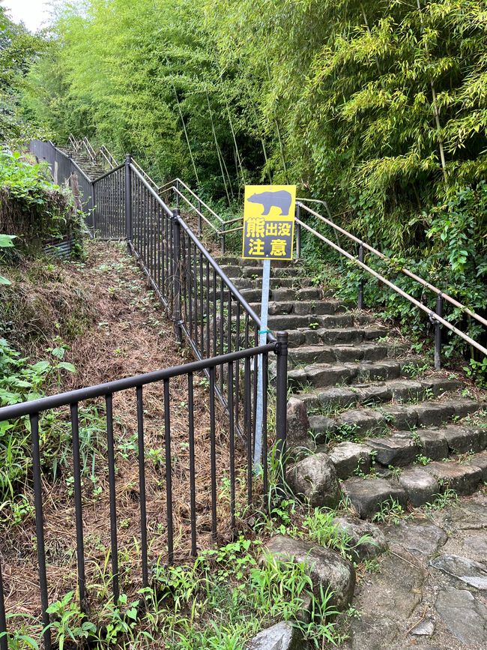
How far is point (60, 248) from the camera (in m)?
3.734
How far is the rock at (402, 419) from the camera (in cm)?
321.0
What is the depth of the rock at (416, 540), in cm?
234.0
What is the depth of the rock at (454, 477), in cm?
284.2
